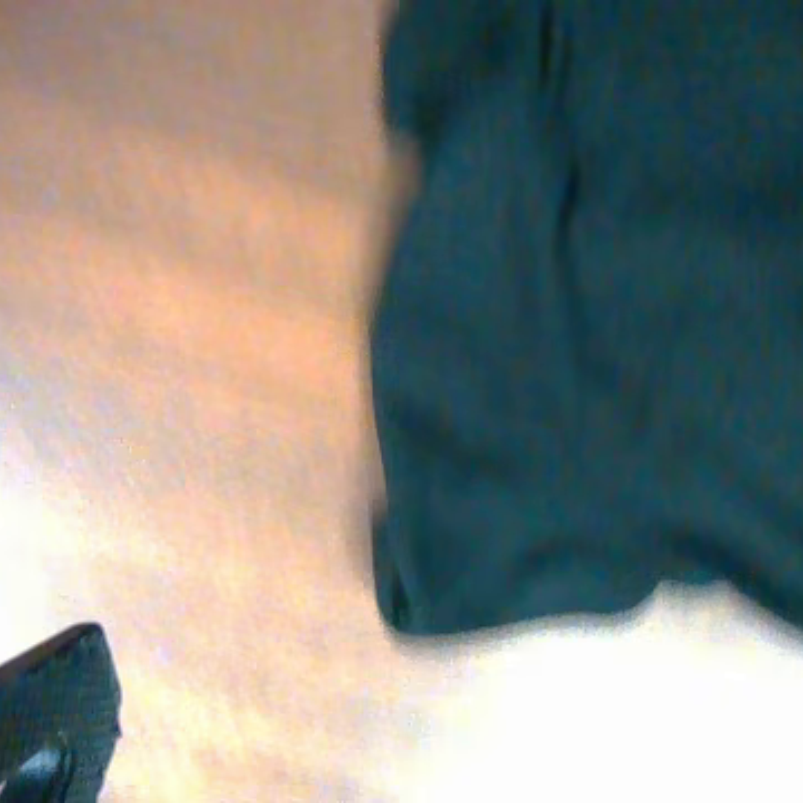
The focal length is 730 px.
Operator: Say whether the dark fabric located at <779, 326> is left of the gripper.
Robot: nope
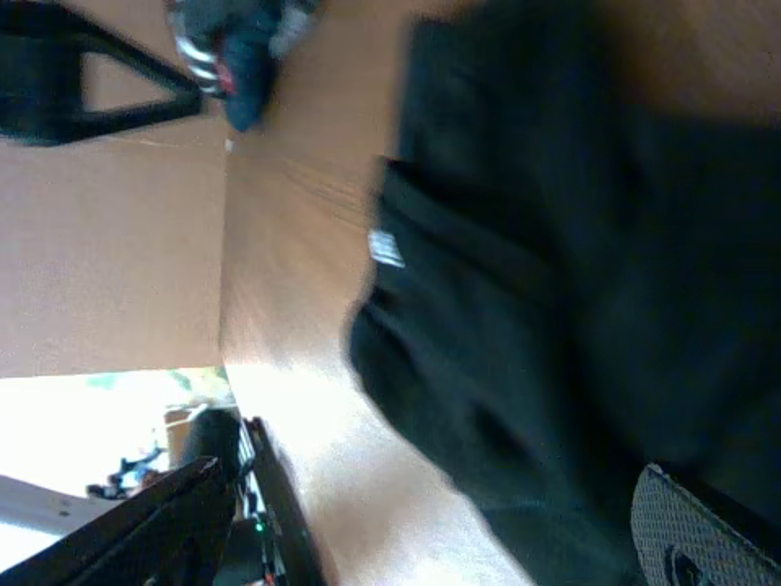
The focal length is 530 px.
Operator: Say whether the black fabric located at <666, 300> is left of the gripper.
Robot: nope
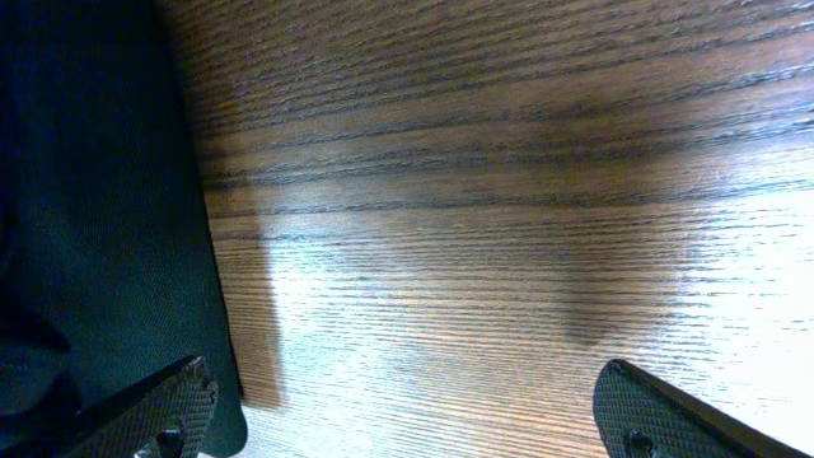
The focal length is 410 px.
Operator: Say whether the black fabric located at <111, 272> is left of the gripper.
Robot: yep
